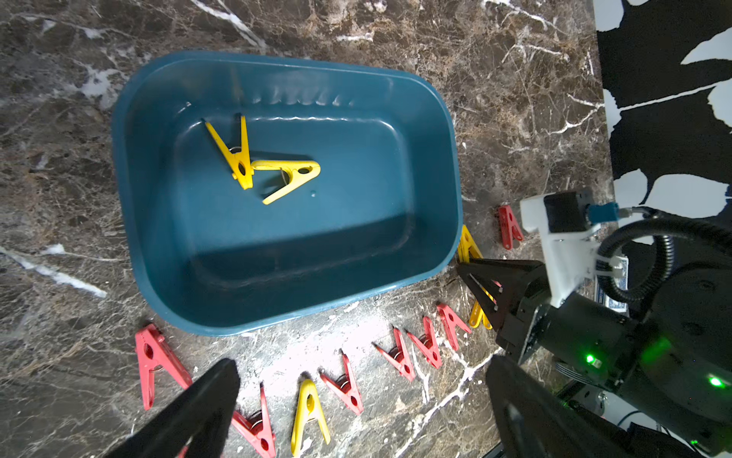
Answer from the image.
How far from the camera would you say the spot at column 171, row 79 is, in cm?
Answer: 15.8 cm
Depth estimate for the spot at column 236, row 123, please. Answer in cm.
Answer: 22.0 cm
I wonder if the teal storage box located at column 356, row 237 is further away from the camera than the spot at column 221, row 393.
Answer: Yes
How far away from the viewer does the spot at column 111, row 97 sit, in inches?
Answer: 7.5 in
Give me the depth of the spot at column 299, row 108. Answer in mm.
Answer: 235 mm
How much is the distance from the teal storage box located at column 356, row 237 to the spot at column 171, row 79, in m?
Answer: 0.183 m
